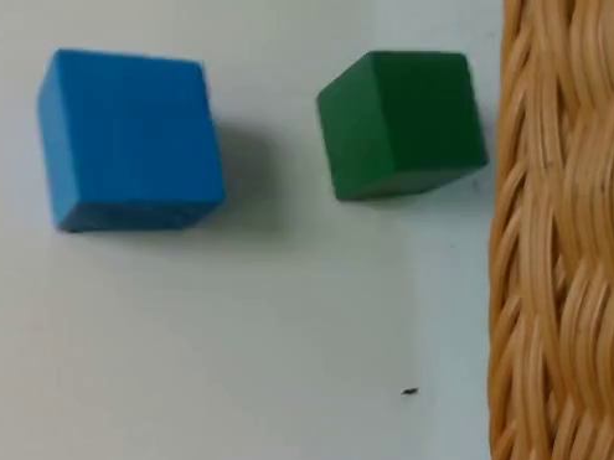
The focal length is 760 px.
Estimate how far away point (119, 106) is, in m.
0.26
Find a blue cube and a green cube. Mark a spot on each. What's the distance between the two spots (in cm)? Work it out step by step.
Blue cube: at (129, 139), depth ≈ 26.3 cm
Green cube: at (402, 122), depth ≈ 31.6 cm
Gap across the image ≈ 10.0 cm
Depth gap = 31.6 − 26.3 = 5.3 cm
Total distance = √(gap across the image² + depth gap²) = √(10.0² + 5.3²) = 11.3 cm
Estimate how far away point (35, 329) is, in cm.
28.6
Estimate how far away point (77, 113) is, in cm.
25.7
